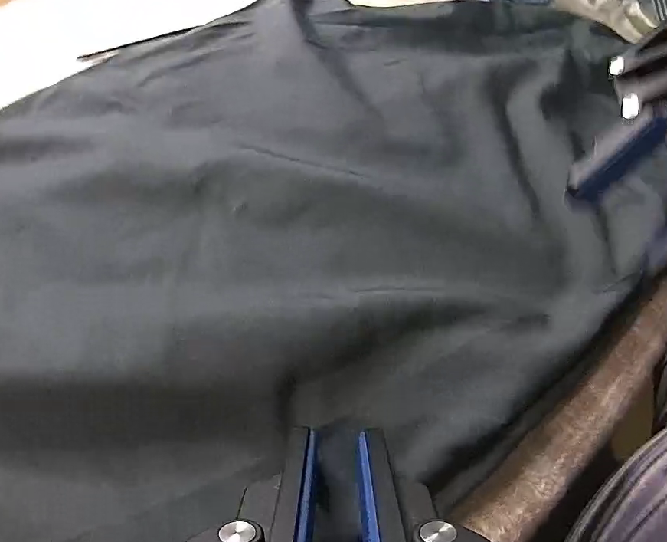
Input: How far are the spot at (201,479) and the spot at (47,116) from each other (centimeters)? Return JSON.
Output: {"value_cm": 19.6}
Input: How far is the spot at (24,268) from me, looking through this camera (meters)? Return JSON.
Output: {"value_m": 0.143}
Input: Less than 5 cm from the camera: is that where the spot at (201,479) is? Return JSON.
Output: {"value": false}
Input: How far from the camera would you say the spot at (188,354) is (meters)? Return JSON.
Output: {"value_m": 0.130}
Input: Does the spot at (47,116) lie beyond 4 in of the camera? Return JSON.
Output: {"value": true}
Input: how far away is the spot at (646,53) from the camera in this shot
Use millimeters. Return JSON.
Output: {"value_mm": 135}
